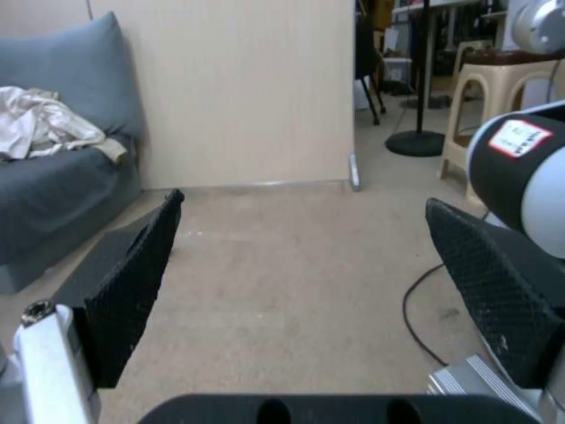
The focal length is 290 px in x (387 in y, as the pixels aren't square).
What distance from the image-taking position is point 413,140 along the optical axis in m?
1.788

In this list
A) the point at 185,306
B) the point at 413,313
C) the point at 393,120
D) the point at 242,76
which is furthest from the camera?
the point at 393,120

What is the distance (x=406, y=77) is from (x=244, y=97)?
2.743m

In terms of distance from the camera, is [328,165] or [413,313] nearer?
[413,313]

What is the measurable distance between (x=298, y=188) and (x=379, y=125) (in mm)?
1226

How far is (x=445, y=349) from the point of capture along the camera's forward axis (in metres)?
0.643

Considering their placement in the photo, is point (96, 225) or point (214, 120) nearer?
point (96, 225)

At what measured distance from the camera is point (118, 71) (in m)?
1.333

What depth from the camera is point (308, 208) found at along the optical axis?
1.258 meters

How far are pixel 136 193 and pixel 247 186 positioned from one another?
0.597 meters

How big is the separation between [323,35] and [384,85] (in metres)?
2.487

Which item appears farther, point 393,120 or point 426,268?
point 393,120

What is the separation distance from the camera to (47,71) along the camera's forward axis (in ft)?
4.254

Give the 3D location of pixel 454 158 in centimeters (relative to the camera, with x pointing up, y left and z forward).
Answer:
(19.2, -78.0, 128.1)

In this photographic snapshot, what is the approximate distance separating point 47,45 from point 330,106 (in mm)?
1314

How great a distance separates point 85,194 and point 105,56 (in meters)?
0.506

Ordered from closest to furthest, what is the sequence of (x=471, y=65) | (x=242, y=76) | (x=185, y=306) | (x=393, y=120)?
(x=185, y=306) < (x=471, y=65) < (x=242, y=76) < (x=393, y=120)

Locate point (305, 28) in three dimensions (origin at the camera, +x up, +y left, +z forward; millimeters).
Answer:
(630, -104, 1274)

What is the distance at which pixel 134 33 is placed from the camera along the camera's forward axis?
135.9 centimetres

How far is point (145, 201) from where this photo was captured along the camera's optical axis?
1492 millimetres

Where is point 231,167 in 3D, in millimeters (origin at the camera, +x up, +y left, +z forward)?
(188, 273, 1508)

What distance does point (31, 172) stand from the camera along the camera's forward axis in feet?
3.279

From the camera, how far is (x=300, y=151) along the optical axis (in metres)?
1.442
